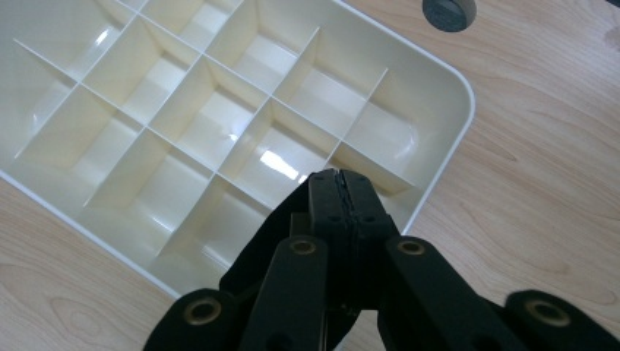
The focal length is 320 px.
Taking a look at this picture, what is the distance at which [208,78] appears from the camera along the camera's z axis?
0.244m

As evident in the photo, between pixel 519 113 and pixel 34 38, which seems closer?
pixel 34 38

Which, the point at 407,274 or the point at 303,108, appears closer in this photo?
the point at 407,274

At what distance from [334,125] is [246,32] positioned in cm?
10.3

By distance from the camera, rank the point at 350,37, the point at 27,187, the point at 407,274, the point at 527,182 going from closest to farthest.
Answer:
the point at 407,274 → the point at 27,187 → the point at 350,37 → the point at 527,182

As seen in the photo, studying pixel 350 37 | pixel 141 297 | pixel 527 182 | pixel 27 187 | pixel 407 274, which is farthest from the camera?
pixel 527 182

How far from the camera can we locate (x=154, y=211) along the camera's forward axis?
0.247 m

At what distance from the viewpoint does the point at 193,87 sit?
23.3 centimetres

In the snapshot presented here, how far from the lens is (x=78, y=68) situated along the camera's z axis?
267mm

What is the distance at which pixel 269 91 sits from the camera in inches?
10.48

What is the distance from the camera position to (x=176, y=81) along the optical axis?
0.874ft

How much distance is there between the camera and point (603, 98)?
276 mm

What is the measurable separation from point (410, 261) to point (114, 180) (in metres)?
0.212

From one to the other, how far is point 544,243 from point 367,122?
0.172 metres

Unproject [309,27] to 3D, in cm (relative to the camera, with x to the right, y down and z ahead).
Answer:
(0.0, -11.0, 23.5)

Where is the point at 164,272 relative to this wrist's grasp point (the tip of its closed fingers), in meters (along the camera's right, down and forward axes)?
(-0.092, 0.049, 0.068)

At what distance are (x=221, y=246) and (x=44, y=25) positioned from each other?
0.681 ft

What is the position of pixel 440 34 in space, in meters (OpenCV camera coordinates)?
(0.118, -0.126, 0.283)

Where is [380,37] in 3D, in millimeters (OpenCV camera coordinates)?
(46, -88, 202)

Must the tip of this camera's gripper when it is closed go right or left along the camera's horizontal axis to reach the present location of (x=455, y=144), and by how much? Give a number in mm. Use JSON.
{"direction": "right", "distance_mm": 75}

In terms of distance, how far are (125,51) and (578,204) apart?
0.376 metres

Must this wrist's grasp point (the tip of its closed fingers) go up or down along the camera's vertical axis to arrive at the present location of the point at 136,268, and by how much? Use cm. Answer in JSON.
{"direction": "down", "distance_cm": 4.3}

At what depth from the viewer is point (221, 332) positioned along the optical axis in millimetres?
51

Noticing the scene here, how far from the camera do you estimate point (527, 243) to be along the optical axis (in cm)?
25.2

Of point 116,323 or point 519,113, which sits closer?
point 116,323

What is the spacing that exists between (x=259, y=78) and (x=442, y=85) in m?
0.145

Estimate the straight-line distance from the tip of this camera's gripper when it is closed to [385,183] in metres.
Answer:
0.132
